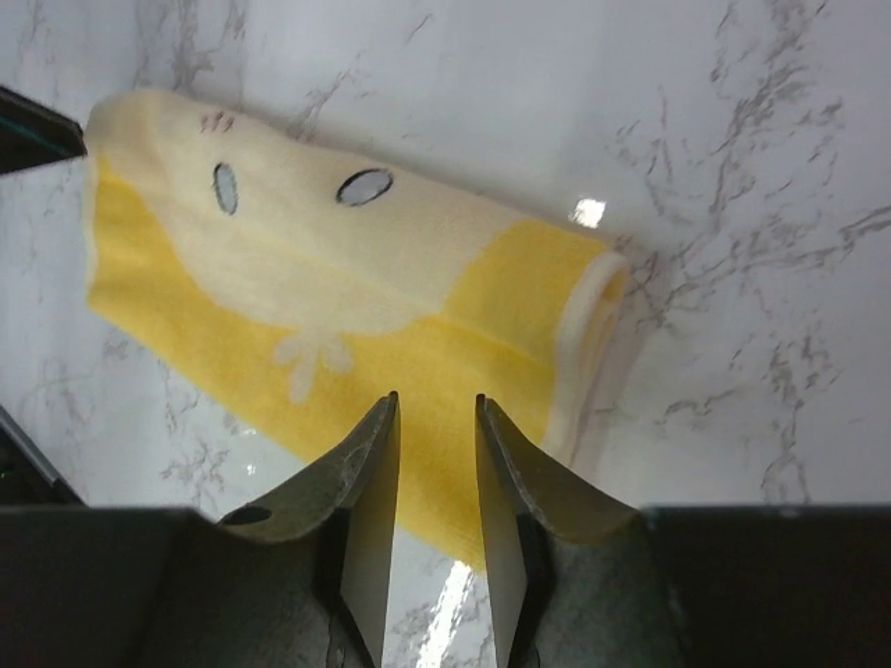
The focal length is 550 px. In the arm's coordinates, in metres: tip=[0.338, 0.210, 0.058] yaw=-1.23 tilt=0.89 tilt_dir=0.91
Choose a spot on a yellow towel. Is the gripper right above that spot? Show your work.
Yellow towel: at (301, 305)
Spot straight below the gripper: (489, 388)
Error right in the picture ≈ -0.086 m
Error up in the picture ≈ 0.023 m
Picture right, in the arm's axes = (cos(yaw), sin(yaw)) = (cos(-1.23), sin(-1.23)) = (0.334, -0.942)
Picture up, in the arm's axes = (-sin(yaw), cos(yaw)) = (0.942, 0.334)
Move = error right · picture right + error up · picture up = -0.086 · (0.334, -0.942) + 0.023 · (0.942, 0.334) = (-0.007, 0.089) m
Target = tip + move = (0.338, 0.210) + (-0.007, 0.089) = (0.331, 0.299) m
Length of the move = √((-0.007)² + 0.089²) = 0.089 m
Lined up (within 0.02 m)? 0.089 ≥ 0.02, so no
